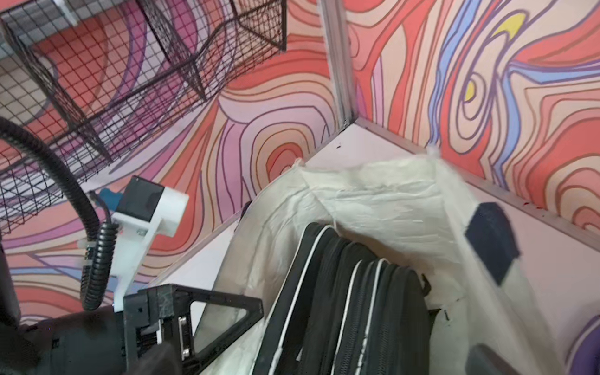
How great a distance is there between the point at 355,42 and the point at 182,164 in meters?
0.386

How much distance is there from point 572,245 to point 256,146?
533 millimetres

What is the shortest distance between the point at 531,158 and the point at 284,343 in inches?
16.91

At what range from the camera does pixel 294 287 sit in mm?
293

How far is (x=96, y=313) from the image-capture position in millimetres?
219

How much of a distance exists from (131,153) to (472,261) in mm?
478

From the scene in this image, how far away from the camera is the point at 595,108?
13.61 inches

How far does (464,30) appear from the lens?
0.419 meters

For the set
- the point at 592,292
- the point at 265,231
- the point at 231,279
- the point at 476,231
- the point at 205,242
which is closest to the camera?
the point at 476,231

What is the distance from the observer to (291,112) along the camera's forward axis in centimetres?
63.8

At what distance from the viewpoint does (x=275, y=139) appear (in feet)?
2.123

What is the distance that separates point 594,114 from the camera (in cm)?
35.0

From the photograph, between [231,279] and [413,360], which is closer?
[413,360]

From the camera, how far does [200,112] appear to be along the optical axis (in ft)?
1.725

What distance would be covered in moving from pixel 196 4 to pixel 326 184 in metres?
0.322

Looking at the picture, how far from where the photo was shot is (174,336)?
0.226m

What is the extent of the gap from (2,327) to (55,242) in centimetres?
37.3

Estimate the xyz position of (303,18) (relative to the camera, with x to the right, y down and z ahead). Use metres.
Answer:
(0.008, -0.283, 0.559)

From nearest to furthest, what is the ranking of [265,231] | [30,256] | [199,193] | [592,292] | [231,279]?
[231,279]
[265,231]
[592,292]
[30,256]
[199,193]

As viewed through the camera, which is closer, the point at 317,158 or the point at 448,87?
the point at 448,87

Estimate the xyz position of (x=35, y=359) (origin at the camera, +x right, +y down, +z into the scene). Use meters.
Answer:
(-0.155, 0.094, 0.194)

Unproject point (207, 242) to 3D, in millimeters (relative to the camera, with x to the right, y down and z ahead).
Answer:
(-184, 102, 642)

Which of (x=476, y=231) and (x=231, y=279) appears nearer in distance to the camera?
(x=476, y=231)
